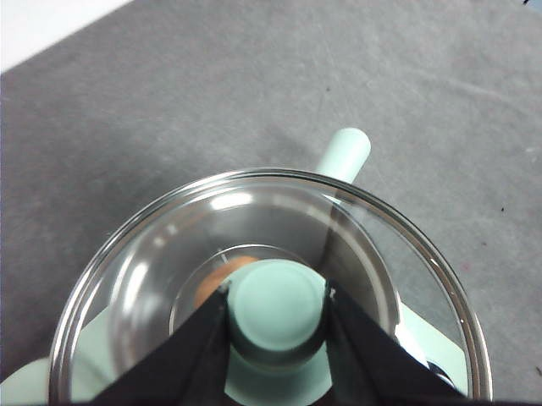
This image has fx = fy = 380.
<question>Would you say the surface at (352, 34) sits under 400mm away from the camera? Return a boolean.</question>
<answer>false</answer>
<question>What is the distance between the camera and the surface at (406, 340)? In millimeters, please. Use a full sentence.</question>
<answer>The surface at (406, 340) has a depth from the camera of 231mm.</answer>
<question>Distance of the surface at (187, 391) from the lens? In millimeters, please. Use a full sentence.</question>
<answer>The distance between the camera and the surface at (187, 391) comes out to 78mm.</answer>
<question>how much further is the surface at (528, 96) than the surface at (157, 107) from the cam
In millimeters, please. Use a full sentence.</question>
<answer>The range offset of the surface at (528, 96) beyond the surface at (157, 107) is 68mm.</answer>
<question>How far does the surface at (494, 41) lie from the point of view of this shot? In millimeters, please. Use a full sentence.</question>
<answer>The picture puts the surface at (494, 41) at a depth of 548mm.</answer>
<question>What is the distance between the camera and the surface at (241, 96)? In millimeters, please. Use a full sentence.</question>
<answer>The surface at (241, 96) appears at a camera distance of 458mm.</answer>
